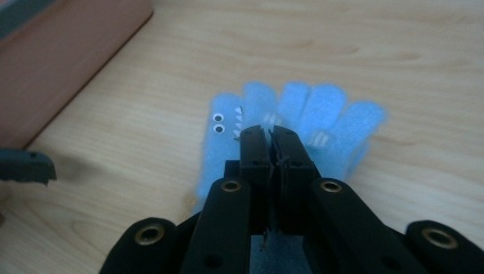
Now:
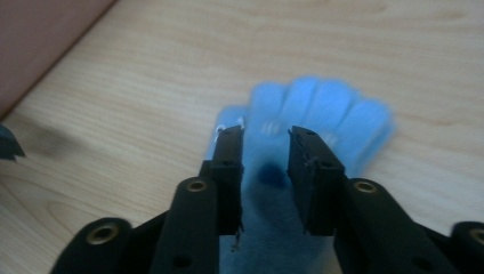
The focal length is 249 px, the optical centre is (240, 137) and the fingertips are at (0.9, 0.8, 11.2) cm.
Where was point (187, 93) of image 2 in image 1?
[194, 122]
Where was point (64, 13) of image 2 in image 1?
[84, 54]
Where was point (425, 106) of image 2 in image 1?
[392, 130]
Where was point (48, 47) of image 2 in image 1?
[69, 83]
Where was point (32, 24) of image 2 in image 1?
[58, 65]
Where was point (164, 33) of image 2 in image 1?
[171, 70]
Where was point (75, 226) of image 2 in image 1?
[100, 241]
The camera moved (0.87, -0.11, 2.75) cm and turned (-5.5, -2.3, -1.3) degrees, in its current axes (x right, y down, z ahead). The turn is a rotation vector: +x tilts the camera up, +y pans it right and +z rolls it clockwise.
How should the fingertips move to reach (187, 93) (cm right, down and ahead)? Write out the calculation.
In image 1: (194, 122)
Lens distortion: small
With the camera's turn undone = (194, 122) rotated by (5.5, 2.3, 1.3) degrees = (204, 97)
Disparity in x = 204 - 187 = 17 px
Pixels from centre = 204 - 240 = -36 px
Depth = (focal length × move right - pixels from centre × move ahead) / disparity = (249 × 0.87 - (-36) × 2.75) / 17 = (216.63 - (-99)) / 17 = 315.63 / 17 = 18.6 cm
Right of the camera = (x - centre x) × depth / focal length = (187 - 240) × 18.6 / 249 = -4.0 cm
Down from the camera = (y - centre y) × depth / focal length = (93 - 137) × 18.6 / 249 = -3.3 cm
Offset = (right, down, depth) - fingertips = (-4.0, -3.3, 18.6) - (0.9, 0.8, 11.2) = (-4.9, -4.1, 7.4) cm
Between the fingers? no
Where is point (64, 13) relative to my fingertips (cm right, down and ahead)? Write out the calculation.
In image 1: (84, 54)
Lens distortion: small
With the camera's turn undone = (84, 54) rotated by (5.5, 2.3, 1.3) degrees = (94, 25)
Disparity in x = 94 - 64 = 30 px
Pixels from centre = 94 - 240 = -146 px
Depth = (focal length × move right - pixels from centre × move ahead) / disparity = (249 × 0.87 - (-146) × 2.75) / 30 = (216.63 - (-401.5)) / 30 = 618.13 / 30 = 20.6 cm
Right of the camera ≈ -14.8 cm
Down from the camera ≈ -10.4 cm
Offset = (right, down, depth) - fingertips = (-14.8, -10.4, 20.6) - (0.9, 0.8, 11.2) = (-15.7, -11.2, 9.4) cm
Between the fingers? no
